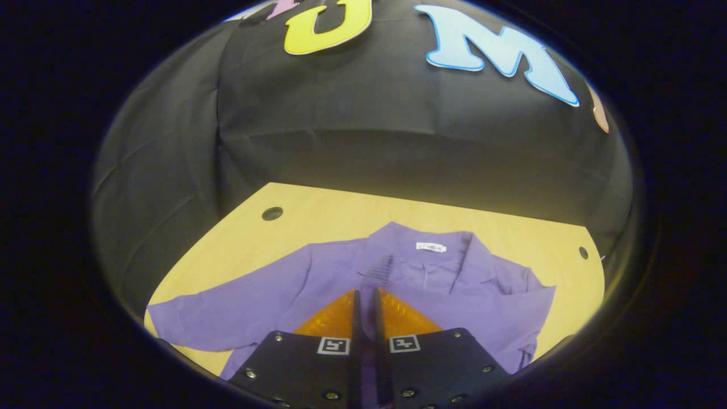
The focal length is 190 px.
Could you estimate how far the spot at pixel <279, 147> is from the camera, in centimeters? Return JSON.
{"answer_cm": 48.3}

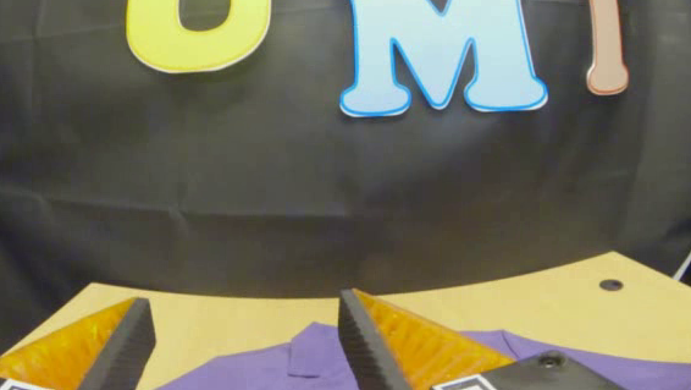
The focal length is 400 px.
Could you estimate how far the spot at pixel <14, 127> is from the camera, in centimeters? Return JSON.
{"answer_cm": 66.6}

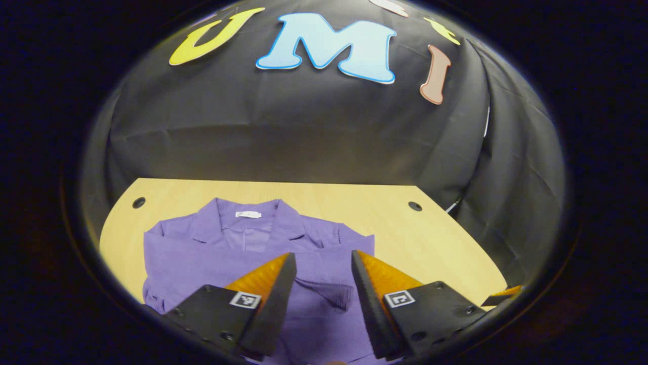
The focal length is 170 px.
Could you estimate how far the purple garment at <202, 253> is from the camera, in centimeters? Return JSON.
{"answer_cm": 18.7}

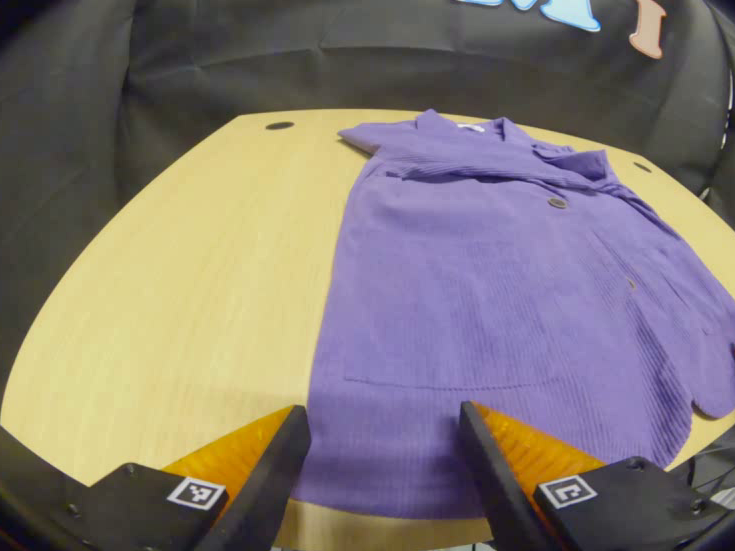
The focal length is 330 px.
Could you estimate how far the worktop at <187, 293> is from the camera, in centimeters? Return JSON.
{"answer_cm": 22.3}

